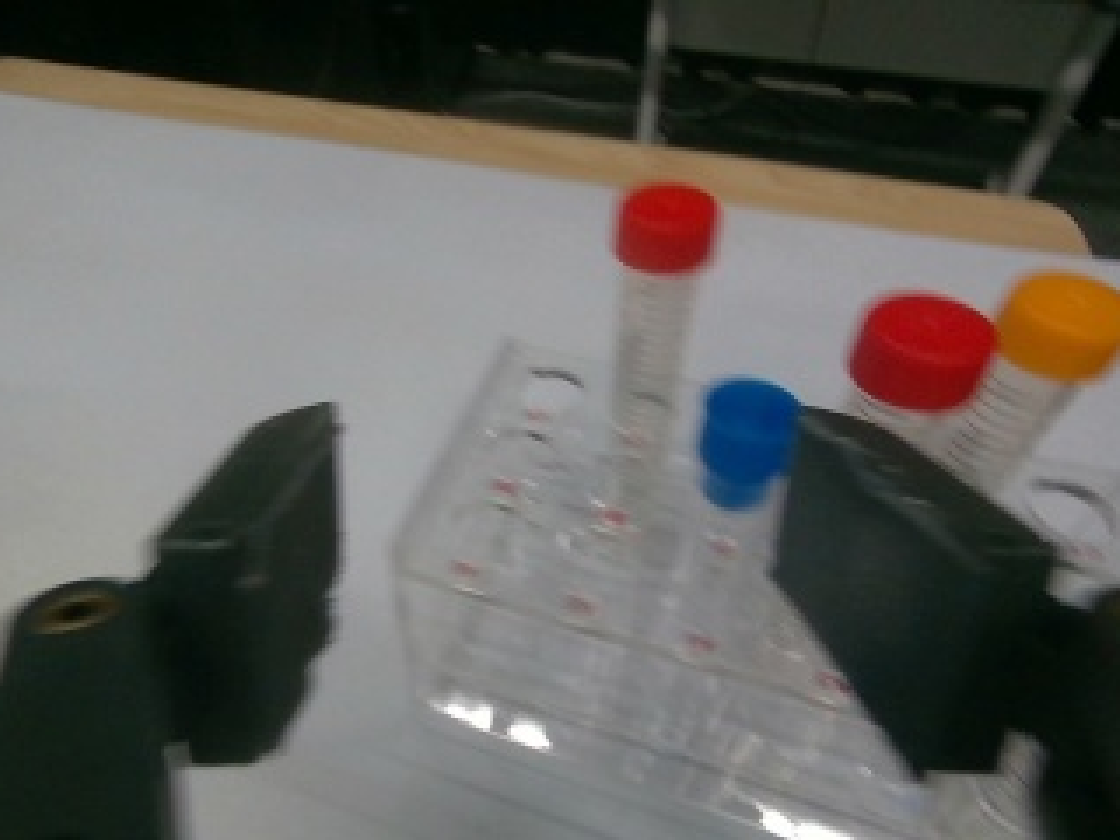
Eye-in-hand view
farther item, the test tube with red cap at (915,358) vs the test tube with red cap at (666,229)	the test tube with red cap at (666,229)
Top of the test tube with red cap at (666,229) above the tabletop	5.0 in
